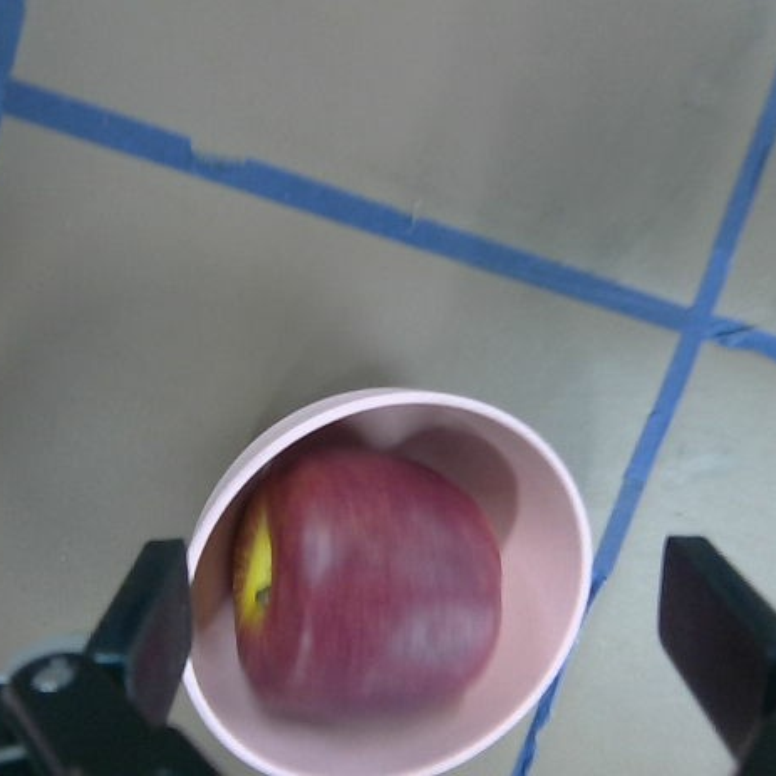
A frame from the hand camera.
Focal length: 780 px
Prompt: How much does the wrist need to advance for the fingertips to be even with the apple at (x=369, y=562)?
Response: 52 mm

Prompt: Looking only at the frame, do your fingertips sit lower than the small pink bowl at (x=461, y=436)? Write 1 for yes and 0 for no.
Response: 1

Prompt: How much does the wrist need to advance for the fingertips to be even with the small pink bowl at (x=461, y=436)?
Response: 86 mm

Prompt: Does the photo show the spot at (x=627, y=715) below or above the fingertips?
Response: Below

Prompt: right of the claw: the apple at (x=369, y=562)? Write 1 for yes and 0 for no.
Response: 0

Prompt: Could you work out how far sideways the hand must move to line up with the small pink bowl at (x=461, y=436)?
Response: Right 16 mm

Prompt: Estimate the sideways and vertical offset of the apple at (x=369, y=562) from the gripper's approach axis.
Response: Left 12 mm; down 25 mm

